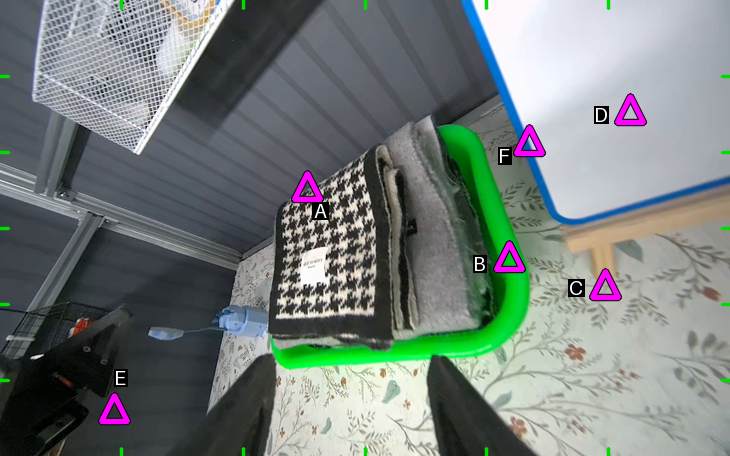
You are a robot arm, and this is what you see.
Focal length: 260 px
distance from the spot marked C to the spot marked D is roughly 19 cm
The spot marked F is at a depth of 19 cm.
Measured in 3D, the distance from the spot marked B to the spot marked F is 10 cm.
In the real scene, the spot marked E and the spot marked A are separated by 61 cm, point to point.
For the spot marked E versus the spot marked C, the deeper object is the spot marked E.
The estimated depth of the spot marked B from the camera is 24 cm.
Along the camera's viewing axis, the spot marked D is 15 cm out.
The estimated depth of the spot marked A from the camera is 59 cm.
